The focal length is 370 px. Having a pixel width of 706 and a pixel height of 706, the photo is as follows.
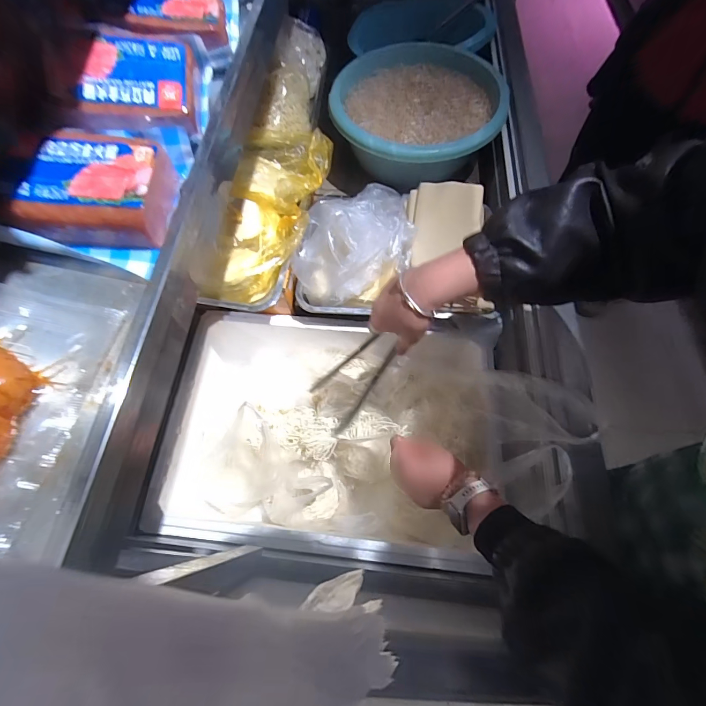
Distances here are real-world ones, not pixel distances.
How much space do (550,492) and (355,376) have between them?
40.8 centimetres

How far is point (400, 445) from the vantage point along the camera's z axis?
1.785 feet

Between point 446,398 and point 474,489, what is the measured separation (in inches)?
9.93

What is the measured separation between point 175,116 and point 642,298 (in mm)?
467

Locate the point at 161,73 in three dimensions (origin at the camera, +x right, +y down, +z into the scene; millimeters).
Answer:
(-141, -206, 256)

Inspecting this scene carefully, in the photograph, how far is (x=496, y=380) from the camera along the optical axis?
60.0 centimetres

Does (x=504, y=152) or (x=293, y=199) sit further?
(x=504, y=152)

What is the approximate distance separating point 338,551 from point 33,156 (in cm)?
59.7

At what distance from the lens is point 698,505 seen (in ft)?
1.674

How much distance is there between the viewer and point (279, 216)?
0.648m

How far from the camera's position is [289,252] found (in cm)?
63.6

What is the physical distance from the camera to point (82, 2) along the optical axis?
29.9 centimetres

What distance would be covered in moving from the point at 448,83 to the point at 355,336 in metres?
0.628

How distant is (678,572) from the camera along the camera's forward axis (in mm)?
489

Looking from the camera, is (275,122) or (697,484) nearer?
(697,484)

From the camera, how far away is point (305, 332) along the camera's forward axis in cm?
75.4

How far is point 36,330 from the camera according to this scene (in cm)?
21.6

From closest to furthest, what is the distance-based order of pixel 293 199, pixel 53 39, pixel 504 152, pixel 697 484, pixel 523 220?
pixel 53 39, pixel 523 220, pixel 697 484, pixel 293 199, pixel 504 152

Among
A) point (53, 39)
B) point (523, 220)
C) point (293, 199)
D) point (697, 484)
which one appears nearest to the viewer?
point (53, 39)

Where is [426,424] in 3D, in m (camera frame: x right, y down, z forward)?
(0.133, 0.128, 0.678)

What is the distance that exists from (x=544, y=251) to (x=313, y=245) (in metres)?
0.422

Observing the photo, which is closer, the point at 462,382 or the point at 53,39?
the point at 53,39

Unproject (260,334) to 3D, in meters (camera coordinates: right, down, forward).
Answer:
(-0.196, -0.041, 0.769)
